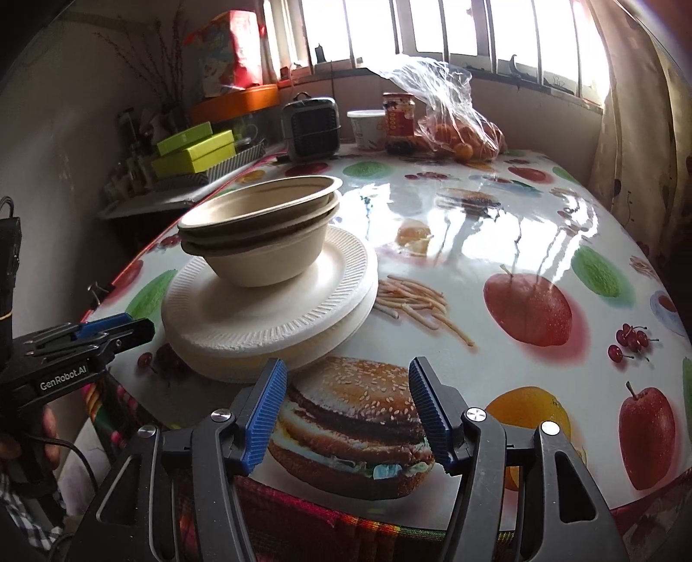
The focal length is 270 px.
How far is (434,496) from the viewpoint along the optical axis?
0.096 m

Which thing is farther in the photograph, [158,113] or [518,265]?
[158,113]

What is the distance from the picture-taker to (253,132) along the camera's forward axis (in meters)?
0.675

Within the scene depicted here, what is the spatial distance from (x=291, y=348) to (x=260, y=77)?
0.914 meters

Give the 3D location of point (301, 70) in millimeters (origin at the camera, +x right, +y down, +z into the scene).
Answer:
(-144, -737, 638)

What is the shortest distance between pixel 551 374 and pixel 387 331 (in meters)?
0.119

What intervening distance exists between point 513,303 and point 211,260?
0.223m

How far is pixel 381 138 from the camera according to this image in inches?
20.02

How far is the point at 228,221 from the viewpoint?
135 mm

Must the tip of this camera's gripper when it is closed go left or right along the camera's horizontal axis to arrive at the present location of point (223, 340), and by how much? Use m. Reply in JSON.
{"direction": "left", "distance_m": 0.073}

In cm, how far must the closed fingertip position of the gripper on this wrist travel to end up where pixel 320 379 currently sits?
3.4

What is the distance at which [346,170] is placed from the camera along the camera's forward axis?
0.430m

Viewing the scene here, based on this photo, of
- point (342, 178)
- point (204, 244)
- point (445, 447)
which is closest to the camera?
point (445, 447)

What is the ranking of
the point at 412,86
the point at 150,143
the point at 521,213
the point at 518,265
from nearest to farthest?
the point at 518,265 → the point at 521,213 → the point at 412,86 → the point at 150,143

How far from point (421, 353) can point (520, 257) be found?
0.153m

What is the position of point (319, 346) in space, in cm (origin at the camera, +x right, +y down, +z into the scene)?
(-1.4, 2.9, 14.7)

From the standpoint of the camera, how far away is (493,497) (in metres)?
0.041

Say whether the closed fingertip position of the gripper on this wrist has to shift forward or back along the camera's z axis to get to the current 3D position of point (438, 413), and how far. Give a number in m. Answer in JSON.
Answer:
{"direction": "back", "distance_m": 0.051}

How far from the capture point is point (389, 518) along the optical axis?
92 mm

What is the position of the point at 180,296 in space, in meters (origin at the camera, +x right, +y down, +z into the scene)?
(-0.131, 0.002, 0.183)

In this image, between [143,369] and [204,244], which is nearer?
[204,244]

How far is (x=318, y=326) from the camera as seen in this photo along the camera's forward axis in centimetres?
14.4

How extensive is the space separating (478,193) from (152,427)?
0.407m

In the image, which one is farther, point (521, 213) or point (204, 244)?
point (521, 213)

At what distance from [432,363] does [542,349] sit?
0.083 meters

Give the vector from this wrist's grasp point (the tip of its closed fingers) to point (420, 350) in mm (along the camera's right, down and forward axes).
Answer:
(46, 0, 32)

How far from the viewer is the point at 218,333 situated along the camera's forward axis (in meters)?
0.152
